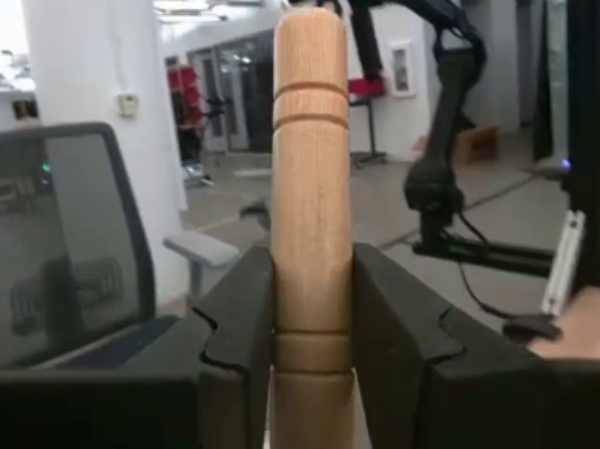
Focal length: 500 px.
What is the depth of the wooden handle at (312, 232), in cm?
9.6
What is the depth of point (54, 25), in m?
2.447
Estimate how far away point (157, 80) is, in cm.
284.2
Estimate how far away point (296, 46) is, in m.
0.105
